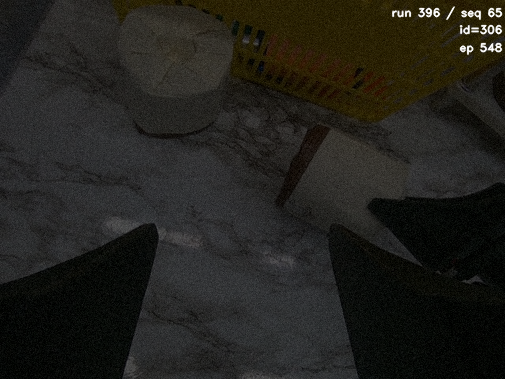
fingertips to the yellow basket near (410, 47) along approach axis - 23 cm.
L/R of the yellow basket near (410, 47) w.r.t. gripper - Right.
